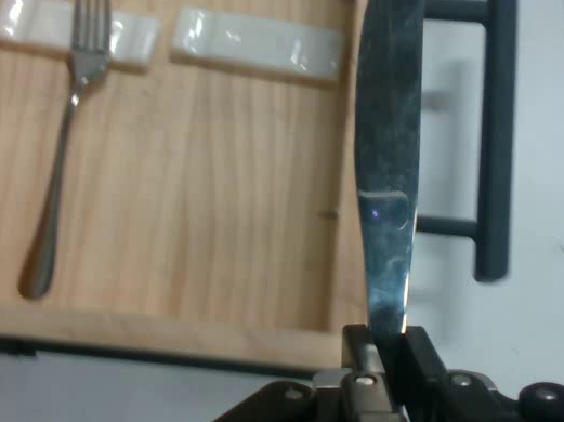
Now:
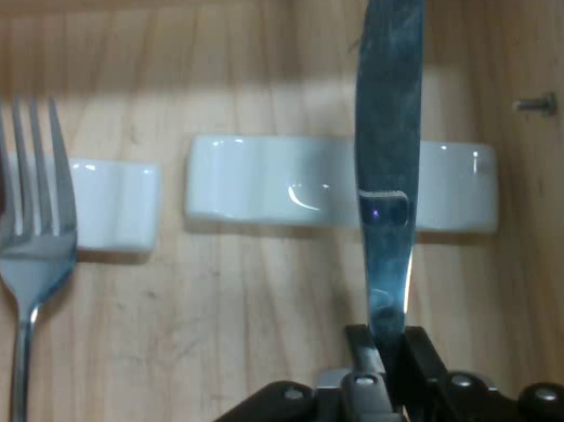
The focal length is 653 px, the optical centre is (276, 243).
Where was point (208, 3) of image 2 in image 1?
out of view
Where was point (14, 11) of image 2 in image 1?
out of view
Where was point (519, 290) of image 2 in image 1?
[345, 113]
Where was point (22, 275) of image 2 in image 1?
[78, 67]
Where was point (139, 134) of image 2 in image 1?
[154, 7]
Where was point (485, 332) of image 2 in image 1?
[322, 134]
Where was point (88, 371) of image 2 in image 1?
[105, 126]
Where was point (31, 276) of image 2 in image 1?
[83, 69]
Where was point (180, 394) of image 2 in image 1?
[150, 144]
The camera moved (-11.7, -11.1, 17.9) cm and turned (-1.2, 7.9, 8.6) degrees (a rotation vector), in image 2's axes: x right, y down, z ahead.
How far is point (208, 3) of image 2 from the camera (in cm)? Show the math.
In image 1: out of view, so can't triangulate
Estimated depth ~ 26.5 cm
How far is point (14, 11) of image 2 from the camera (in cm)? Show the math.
In image 1: out of view, so can't triangulate
Estimated depth ~ 26.1 cm
